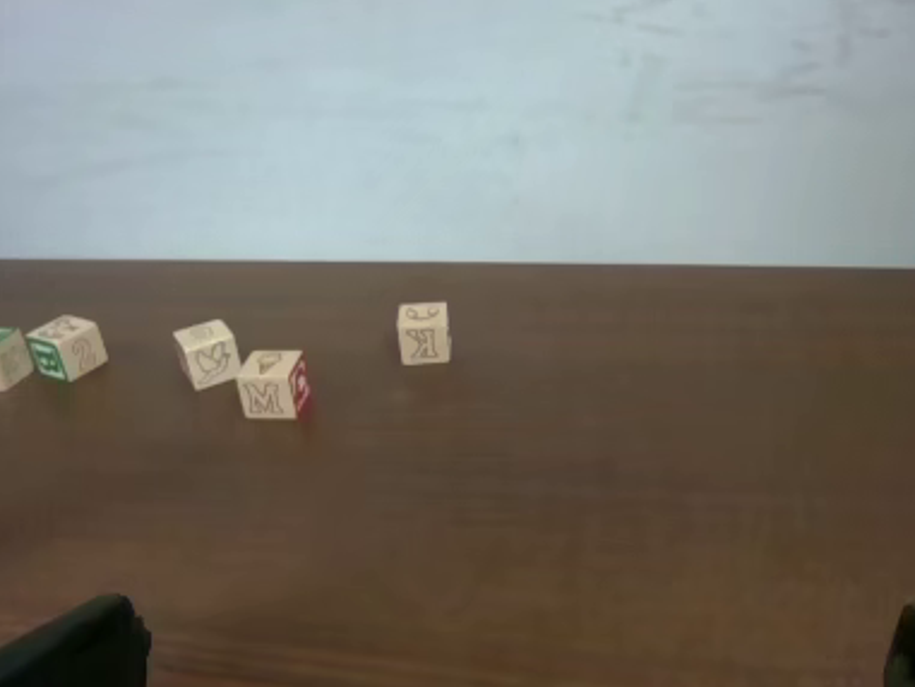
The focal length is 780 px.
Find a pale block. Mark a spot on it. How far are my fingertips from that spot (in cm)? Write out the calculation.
Where the fingertips would meet: pixel (510, 639), depth ≈ 9.5 cm
Pale block: pixel (68, 347), depth ≈ 48.8 cm
Forward = object depth − fingertip depth = 48.8 − 9.5 = 39.3 cm
Right of the fingertips ≈ -27.9 cm
Down from the fingertips ≈ -3.8 cm
Distance = √(forward² + right² + down²) = √(39.3² + (-27.9)² + (-3.8)²) = 48.3 cm
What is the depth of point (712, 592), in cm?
32.3
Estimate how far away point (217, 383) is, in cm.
48.6
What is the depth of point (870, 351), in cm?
49.0
